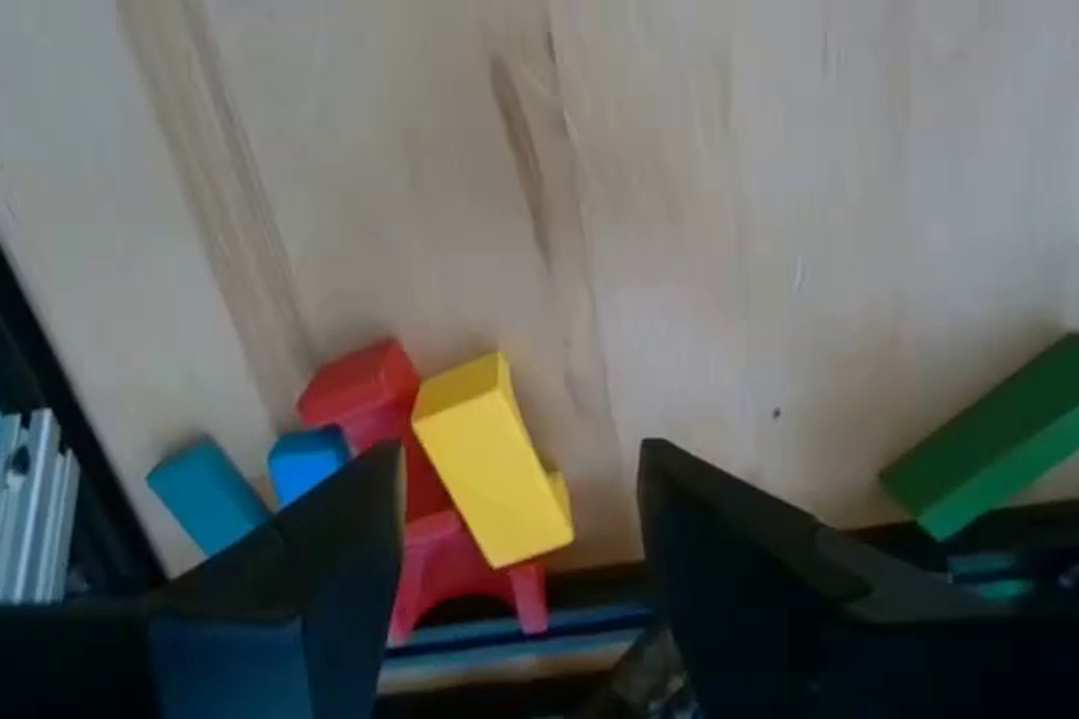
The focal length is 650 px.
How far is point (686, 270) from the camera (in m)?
0.20
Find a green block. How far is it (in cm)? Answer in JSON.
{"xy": [1010, 432], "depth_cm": 19.6}
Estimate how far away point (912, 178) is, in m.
0.18
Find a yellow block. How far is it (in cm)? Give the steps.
Position in the image: (492, 460)
Edge pixels: (448, 371), (535, 557)
Size in pixels = √((535 − 448)² + (557 − 371)²) = 205 px
Real size ≈ 6.5 cm
Depth = focal length × real size ÷ size in pixels = 650 × 6.5 ÷ 205 = 20.6 cm
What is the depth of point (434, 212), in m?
0.20
